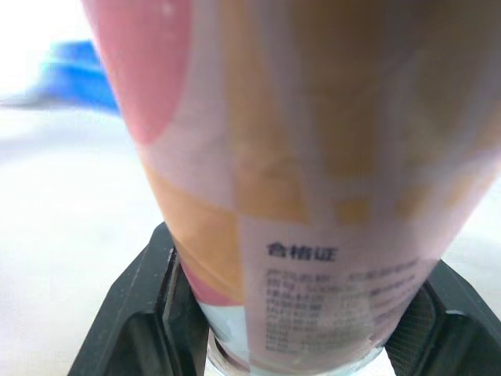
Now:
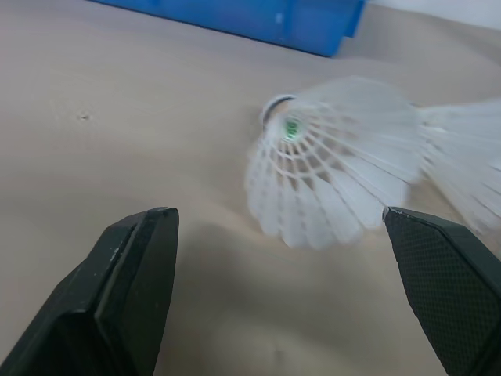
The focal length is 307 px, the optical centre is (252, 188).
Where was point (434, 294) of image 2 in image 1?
on the gripper
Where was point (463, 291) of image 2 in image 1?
on the gripper
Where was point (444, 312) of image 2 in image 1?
on the gripper
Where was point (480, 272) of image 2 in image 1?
on the gripper
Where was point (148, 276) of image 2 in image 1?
on the gripper
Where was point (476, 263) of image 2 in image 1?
on the gripper
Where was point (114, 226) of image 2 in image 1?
on the gripper
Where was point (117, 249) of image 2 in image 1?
on the gripper
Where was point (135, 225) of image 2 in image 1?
on the gripper
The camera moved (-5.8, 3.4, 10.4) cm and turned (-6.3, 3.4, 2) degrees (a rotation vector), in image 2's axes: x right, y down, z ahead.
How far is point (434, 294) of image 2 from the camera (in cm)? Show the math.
In image 1: it moves with the camera, so can't triangulate
Depth by eye ≈ 7.2 cm
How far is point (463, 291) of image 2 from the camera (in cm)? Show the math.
In image 1: it moves with the camera, so can't triangulate
Depth by eye ≈ 6.4 cm
